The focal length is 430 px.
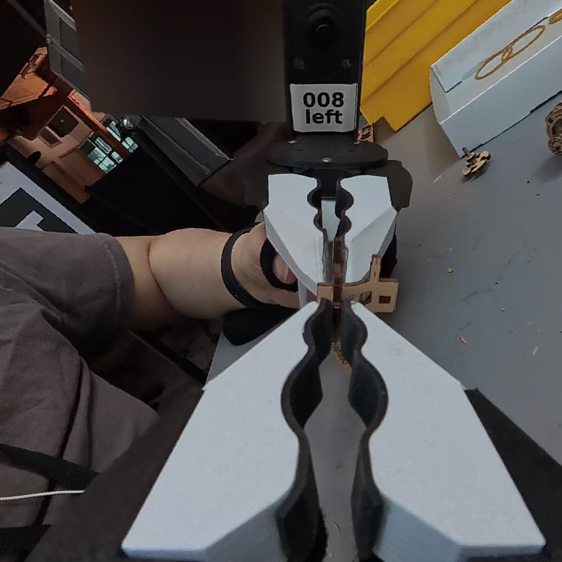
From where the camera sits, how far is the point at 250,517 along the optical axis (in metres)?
0.07

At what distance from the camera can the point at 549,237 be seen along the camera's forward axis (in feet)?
0.69

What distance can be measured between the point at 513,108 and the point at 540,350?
0.741 ft

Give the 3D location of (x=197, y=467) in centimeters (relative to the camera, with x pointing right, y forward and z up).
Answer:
(-1.4, 7.6, -3.3)

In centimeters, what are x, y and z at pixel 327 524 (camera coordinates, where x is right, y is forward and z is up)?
(2.1, 18.3, -11.1)

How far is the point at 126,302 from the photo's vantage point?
0.46 metres

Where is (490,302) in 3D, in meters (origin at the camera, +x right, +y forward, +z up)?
(0.107, 0.209, -0.011)

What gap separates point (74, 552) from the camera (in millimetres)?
64

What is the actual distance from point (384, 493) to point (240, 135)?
0.98 meters

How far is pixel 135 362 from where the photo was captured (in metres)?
2.65

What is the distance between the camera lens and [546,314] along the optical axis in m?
0.18

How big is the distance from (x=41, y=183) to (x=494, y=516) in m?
0.96

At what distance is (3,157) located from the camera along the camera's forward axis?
0.86 meters

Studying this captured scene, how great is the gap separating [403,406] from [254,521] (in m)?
0.04

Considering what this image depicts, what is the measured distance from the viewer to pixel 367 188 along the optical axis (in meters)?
0.23

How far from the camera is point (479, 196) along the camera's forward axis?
11.44 inches
